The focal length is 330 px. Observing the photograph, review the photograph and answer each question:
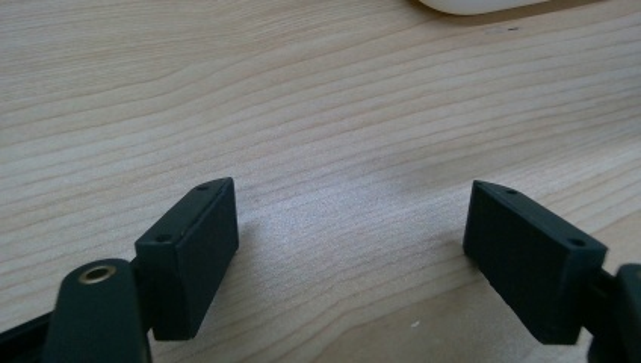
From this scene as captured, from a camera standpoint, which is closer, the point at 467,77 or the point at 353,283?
the point at 353,283

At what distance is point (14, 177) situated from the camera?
0.119 meters

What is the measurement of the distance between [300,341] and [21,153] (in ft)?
0.410

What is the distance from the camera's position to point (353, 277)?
10.3 centimetres

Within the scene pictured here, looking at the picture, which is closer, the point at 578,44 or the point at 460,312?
the point at 460,312

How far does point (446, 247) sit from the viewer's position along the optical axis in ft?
0.355

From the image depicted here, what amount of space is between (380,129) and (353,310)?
0.069m

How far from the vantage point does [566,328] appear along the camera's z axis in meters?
0.066

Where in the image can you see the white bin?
(484, 5)

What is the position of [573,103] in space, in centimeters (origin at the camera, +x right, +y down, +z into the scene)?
(10.7, -3.3, 13.7)

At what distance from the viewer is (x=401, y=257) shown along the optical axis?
10.6 cm

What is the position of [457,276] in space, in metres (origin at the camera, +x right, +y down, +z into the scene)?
(0.043, 0.030, 0.104)

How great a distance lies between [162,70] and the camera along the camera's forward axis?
0.145 m

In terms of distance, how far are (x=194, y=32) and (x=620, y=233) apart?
0.192m

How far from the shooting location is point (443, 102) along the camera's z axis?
0.137m

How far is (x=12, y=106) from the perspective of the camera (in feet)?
0.441

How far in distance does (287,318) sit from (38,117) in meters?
0.129

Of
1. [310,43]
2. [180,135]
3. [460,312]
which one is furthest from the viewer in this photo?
[310,43]
